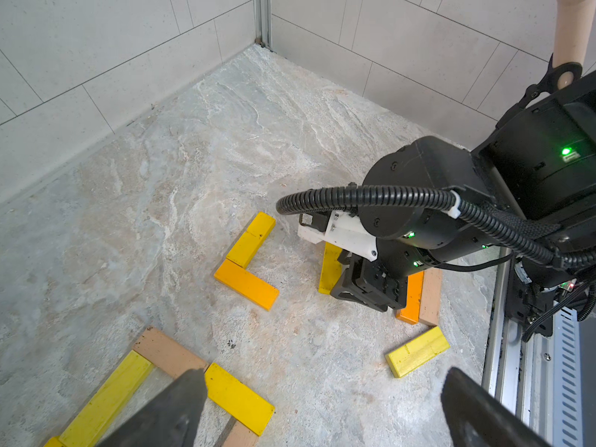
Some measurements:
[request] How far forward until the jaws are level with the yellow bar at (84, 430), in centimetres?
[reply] In the pointing direction, the distance still to close between the jaws and the yellow bar at (84, 430) is 7.8 cm.
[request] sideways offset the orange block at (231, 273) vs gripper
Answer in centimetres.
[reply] The lateral shift required before the jaws line up with the orange block at (231, 273) is 12.8 cm left.
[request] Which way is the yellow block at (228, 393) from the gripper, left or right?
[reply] Aligning the TCP with the yellow block at (228, 393) requires a shift to the left.
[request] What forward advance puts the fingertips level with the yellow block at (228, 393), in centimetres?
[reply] The fingertips would draw even with the yellow block at (228, 393) after a forward move of 11.4 cm.
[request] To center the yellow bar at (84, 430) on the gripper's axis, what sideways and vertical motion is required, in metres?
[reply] To center the yellow bar at (84, 430) on the tool axis, the gripper moves 0.242 m left and 0.192 m down.
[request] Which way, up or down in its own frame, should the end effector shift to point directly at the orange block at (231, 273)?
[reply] To aim directly at the orange block at (231, 273), the end effector must shift, in its own frame, down.
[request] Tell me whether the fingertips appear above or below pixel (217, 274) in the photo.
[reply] The fingertips appear below pixel (217, 274) in the photo.
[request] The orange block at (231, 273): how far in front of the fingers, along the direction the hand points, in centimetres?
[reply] The axial distance from the jaws to the orange block at (231, 273) is 22.3 cm.
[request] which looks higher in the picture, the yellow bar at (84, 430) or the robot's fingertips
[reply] In the picture, the robot's fingertips appear higher than the yellow bar at (84, 430).
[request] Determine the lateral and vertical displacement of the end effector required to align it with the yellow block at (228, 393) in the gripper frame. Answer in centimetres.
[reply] To line the gripper up with the yellow block at (228, 393) in its own frame, it should move 10.8 cm left and 19.1 cm down.
